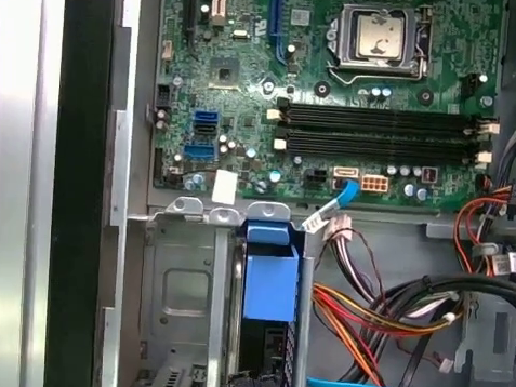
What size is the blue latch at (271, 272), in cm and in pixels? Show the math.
Actual size: about 4.1 cm
Opposite edges: (269, 320), (274, 221)
Size in pixels = sqrt((274 - 269)^2 + (320 - 221)^2) = 99 px
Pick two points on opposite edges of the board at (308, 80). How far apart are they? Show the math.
Actual size: about 24.6 cm
Opposite edges: (158, 72), (494, 91)
Size in pixels = sqrt((494 - 158)^2 + (91 - 72)^2) = 337 px
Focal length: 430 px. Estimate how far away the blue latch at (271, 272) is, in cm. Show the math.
Distance = focal length * actual size / size in pixels = 430 * 4.1 / 99 = 17.8 cm
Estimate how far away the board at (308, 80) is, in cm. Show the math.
Distance = focal length * actual size / size in pixels = 430 * 24.6 / 337 = 31.4 cm
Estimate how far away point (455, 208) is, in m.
0.31
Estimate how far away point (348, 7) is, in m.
0.31
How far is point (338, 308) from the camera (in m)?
0.26
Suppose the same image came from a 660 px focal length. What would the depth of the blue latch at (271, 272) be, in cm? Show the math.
Distance = focal length * actual size / size in pixels = 660 * 4.1 / 99 = 27.3 cm
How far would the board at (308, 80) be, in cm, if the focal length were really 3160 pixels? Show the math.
Distance = focal length * actual size / size in pixels = 3160 * 24.6 / 337 = 230.7 cm
